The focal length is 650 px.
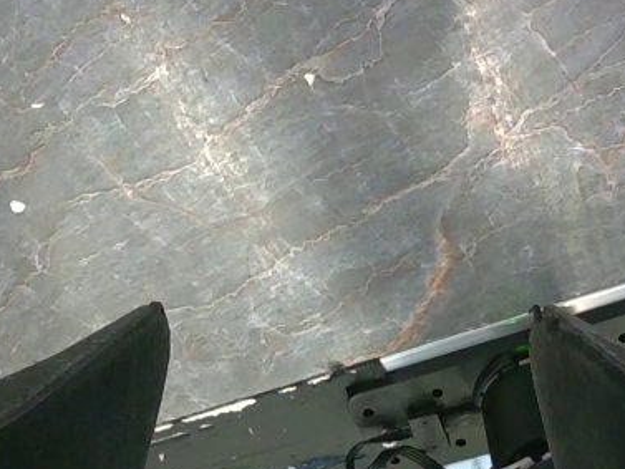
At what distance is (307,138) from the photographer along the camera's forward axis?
29.3cm

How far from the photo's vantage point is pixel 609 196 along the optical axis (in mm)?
291

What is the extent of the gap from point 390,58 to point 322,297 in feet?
0.409

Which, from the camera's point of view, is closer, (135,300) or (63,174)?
(63,174)

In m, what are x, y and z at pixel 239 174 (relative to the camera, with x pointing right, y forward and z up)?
(-0.033, 0.304, 0.027)

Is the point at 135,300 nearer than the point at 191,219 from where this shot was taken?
No

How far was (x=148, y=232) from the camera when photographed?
1.062ft

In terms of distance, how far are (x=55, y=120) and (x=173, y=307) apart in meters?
0.109

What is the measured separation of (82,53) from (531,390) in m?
0.256

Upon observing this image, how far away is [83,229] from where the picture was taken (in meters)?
0.326

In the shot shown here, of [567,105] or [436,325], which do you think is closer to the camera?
[567,105]

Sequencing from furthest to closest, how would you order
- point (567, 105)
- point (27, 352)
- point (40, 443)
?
point (27, 352), point (567, 105), point (40, 443)

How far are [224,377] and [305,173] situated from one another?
0.435ft

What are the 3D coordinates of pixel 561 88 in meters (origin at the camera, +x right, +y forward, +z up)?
(0.106, 0.271, 0.062)

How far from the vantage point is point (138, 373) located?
0.425 feet

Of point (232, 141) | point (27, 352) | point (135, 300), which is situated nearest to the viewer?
point (232, 141)

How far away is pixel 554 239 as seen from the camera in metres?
0.305

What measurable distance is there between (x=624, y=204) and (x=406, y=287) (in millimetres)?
110

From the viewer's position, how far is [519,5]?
257mm

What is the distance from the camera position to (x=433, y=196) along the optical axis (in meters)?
0.300

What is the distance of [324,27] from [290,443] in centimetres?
23.8

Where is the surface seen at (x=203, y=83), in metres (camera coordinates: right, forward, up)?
(-0.047, 0.286, 0.065)

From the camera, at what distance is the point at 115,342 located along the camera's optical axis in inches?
4.72
